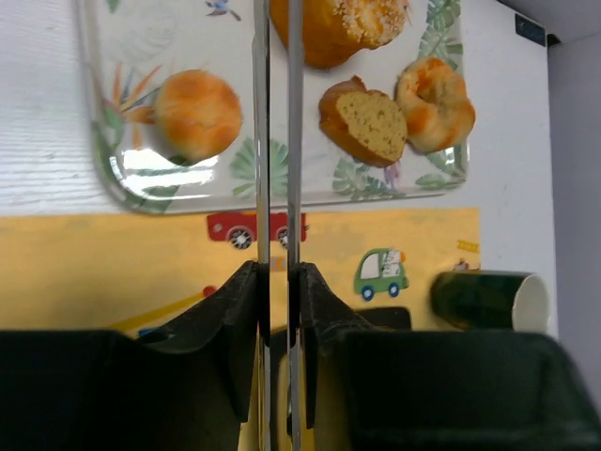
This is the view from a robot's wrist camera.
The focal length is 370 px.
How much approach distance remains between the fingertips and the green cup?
~0.123 meters
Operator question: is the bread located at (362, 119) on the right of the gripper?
yes
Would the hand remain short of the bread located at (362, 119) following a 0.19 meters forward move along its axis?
yes
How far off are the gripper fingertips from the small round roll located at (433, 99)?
~0.374 meters
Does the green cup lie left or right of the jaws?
right
